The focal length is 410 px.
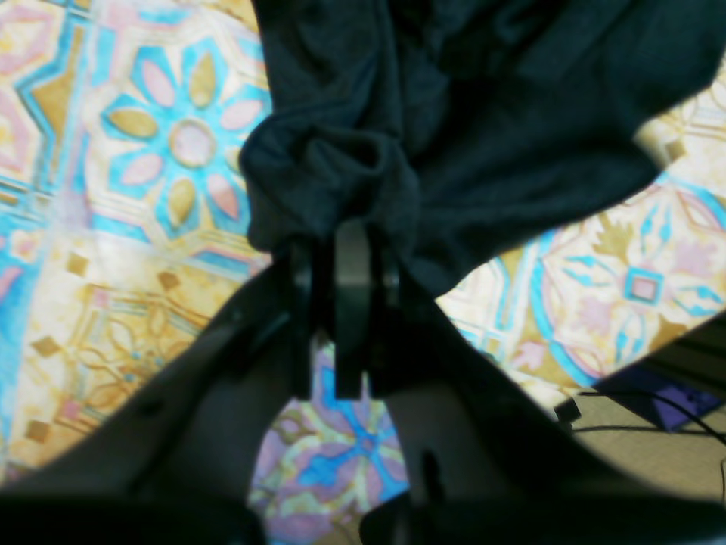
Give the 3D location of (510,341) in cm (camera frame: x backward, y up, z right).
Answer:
(-16.0, -2.6, 5.6)

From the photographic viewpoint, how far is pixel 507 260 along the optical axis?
0.159 meters

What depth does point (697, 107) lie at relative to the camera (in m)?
0.160

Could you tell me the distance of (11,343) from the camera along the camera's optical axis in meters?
0.145

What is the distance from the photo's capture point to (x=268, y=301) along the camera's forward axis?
88 mm

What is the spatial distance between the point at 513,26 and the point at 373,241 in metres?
0.100

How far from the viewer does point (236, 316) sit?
3.27 inches

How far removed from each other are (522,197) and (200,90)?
0.397 feet

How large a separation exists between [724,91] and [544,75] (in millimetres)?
76

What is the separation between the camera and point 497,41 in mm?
142

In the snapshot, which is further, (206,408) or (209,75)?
(209,75)

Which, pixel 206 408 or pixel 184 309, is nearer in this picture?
pixel 206 408

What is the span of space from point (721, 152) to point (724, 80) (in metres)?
0.026

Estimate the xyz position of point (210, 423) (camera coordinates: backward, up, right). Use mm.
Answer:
(-62, -23, -24)

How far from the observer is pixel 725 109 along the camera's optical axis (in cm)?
16.0

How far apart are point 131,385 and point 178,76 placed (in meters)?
0.115

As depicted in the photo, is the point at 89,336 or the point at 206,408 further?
the point at 89,336

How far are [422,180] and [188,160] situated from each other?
8.5cm

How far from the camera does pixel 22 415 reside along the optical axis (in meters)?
0.147

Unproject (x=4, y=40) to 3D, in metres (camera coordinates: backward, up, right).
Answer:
(-0.141, 0.084, -0.130)

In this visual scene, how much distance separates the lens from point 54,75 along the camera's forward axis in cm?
14.2
